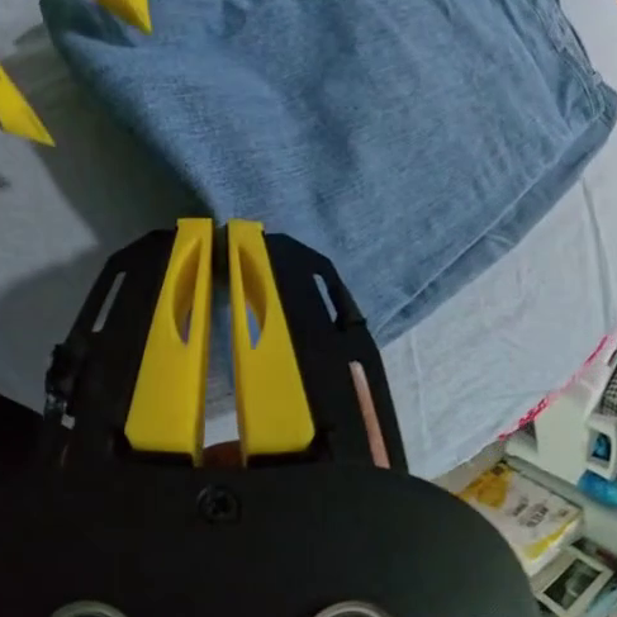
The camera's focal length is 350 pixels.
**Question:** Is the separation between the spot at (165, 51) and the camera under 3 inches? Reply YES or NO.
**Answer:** NO

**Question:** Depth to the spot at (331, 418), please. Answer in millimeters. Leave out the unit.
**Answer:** 71

